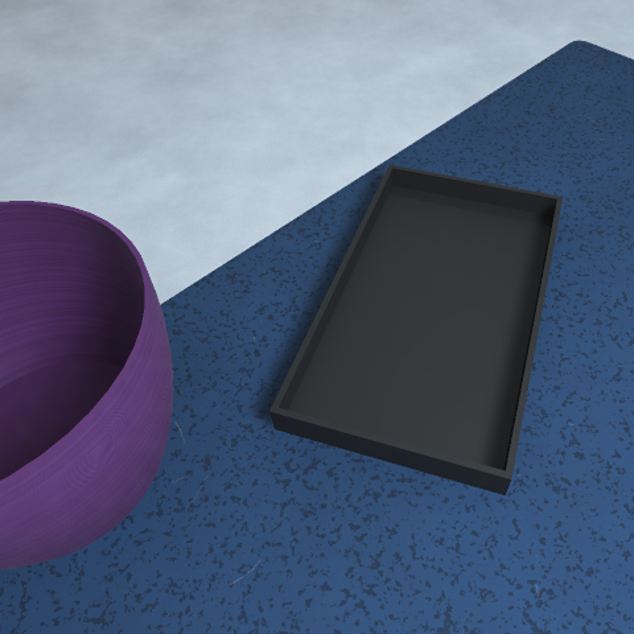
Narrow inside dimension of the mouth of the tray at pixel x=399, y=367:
4 inches
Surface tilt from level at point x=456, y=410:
0°
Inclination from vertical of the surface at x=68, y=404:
90°
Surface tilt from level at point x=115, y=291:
79°
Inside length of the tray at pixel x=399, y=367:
7 inches
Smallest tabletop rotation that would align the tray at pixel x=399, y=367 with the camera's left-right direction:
69°
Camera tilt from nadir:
39°
